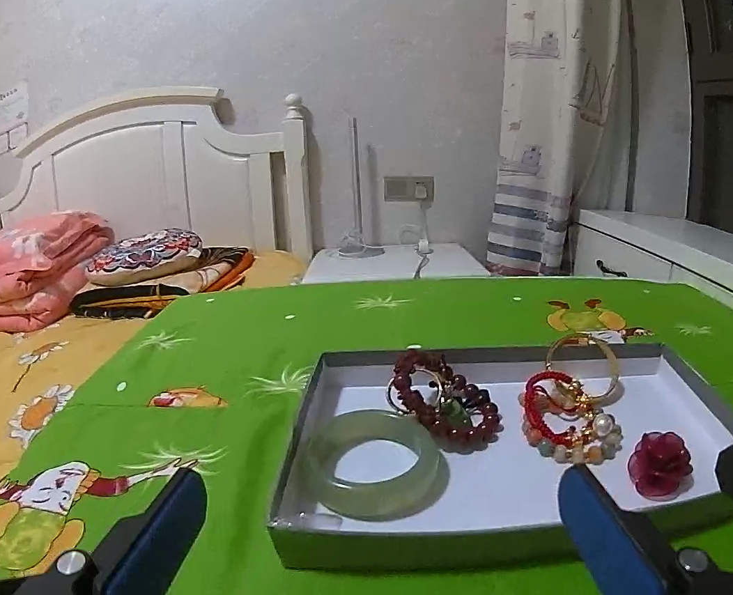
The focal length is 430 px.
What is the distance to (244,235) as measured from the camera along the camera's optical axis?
59.09 inches

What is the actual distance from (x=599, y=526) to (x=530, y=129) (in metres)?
1.25

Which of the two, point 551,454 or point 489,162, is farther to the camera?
point 489,162

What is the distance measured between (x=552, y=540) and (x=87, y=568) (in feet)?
0.59

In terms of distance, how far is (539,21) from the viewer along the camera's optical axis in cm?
102.7

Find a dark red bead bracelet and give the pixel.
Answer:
(447, 398)

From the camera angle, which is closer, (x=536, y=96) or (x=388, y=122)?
(x=536, y=96)

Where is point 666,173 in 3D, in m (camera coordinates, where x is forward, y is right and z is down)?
(0.966, 0.834, -0.380)

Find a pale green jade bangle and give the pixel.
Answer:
[377,473]

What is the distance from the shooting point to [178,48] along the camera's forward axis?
131.6cm

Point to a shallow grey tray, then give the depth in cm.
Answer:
(684,374), 26.8 cm

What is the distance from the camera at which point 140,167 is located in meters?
1.41

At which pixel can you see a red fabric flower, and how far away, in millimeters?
(661, 459), 190 millimeters

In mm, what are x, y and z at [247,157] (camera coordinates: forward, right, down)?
(1409, -414, -496)

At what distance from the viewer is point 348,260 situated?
135.8 cm

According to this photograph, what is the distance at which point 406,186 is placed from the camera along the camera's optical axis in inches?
58.64

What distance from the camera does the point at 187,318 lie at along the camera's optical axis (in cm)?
49.9

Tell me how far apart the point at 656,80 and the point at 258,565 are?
52.50 inches

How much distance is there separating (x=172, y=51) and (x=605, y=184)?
1.53 m

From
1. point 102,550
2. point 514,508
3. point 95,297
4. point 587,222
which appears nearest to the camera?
point 102,550

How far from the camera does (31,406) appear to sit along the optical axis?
61.3 centimetres

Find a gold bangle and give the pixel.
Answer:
[584, 360]
